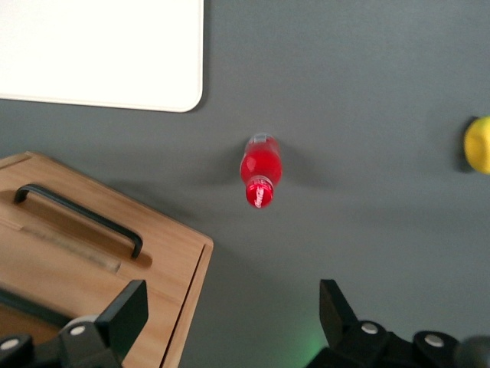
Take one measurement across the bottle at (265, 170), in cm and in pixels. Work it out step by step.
True span ≈ 4.8 cm
Edges: (240, 170), (282, 170)
Span in pixels = 282 − 240 = 42 px
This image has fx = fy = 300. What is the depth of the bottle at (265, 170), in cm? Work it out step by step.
Depth = focal length × true span / span in pixels = 300 × 4.8 / 42 = 34.3 cm
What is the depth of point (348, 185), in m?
0.470
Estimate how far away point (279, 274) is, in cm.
53.7
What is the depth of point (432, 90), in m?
0.414
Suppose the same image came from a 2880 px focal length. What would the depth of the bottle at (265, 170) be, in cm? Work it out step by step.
Depth = focal length × true span / span in pixels = 2880 × 4.8 / 42 = 329.1 cm
